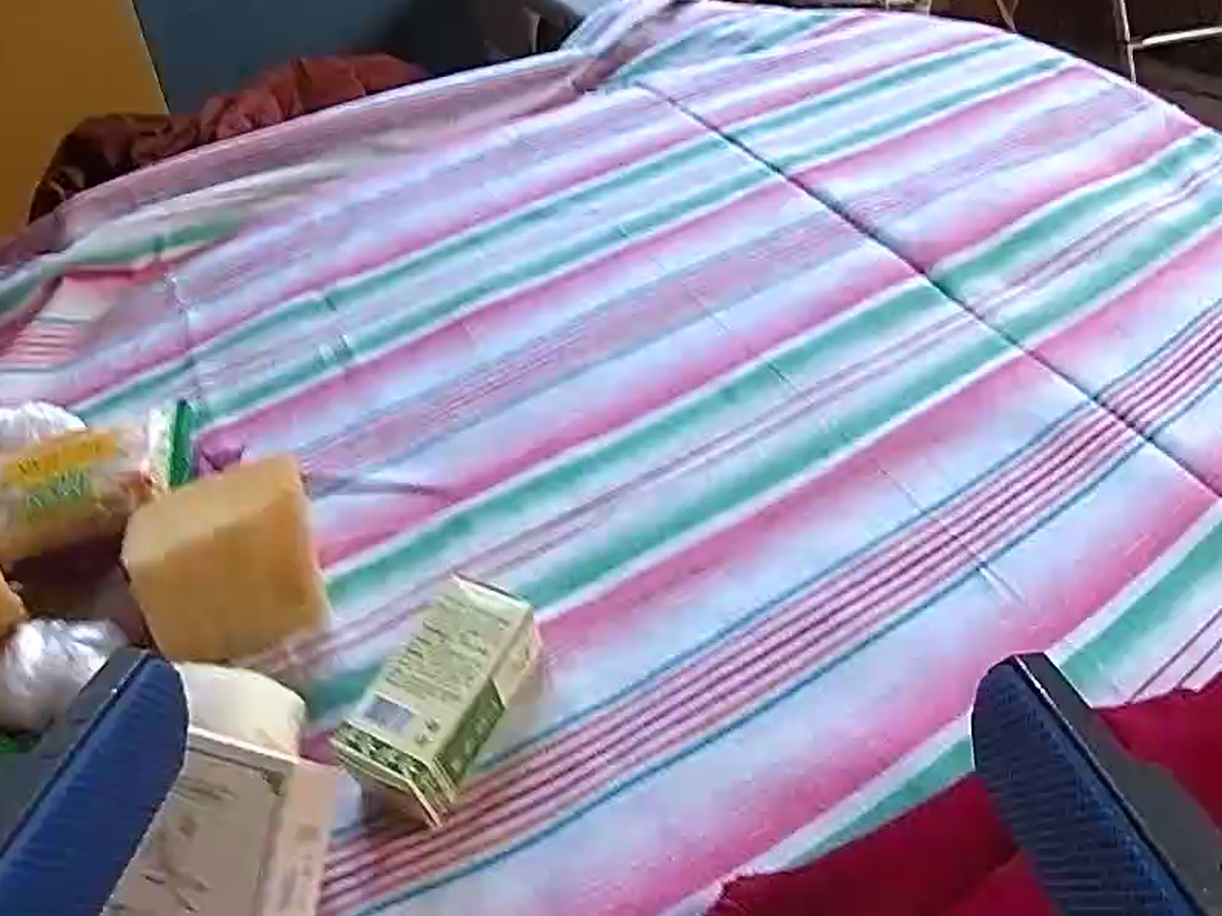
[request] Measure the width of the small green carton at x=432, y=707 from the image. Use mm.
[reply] ~37mm
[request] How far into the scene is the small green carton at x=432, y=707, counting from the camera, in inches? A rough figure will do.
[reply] ~10in
